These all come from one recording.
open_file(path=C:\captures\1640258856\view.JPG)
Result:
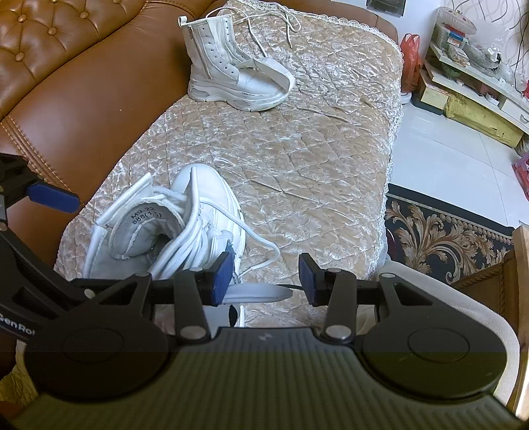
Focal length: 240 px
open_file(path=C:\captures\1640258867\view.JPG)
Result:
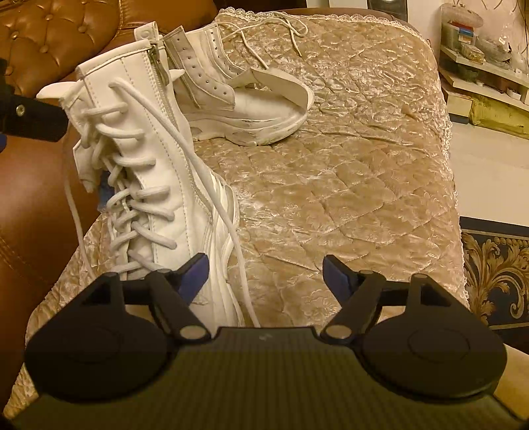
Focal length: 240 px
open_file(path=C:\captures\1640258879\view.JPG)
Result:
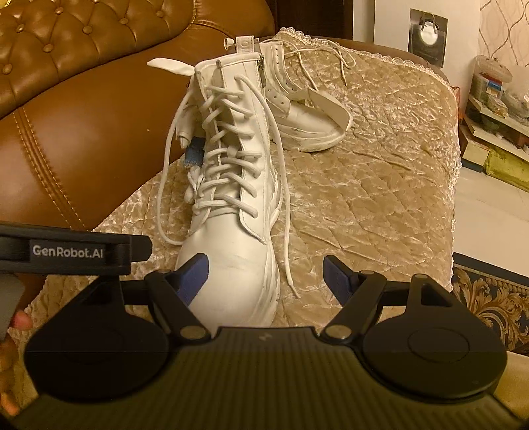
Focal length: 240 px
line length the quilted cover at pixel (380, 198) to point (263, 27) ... 714 mm
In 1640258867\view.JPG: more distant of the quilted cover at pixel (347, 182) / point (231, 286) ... the quilted cover at pixel (347, 182)
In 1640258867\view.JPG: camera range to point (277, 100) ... 352 mm
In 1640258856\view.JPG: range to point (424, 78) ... 1108 mm
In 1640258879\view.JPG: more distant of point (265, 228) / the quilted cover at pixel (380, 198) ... the quilted cover at pixel (380, 198)
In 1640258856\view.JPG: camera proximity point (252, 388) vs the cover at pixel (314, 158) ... point (252, 388)
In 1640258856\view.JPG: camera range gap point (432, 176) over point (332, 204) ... 555 mm
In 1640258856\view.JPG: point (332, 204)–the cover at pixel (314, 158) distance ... 100 mm
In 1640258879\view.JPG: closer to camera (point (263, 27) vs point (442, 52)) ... point (263, 27)
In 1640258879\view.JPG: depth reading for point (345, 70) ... 501 mm
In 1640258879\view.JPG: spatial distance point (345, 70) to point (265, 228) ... 473 mm
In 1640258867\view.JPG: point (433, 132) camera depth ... 376 mm
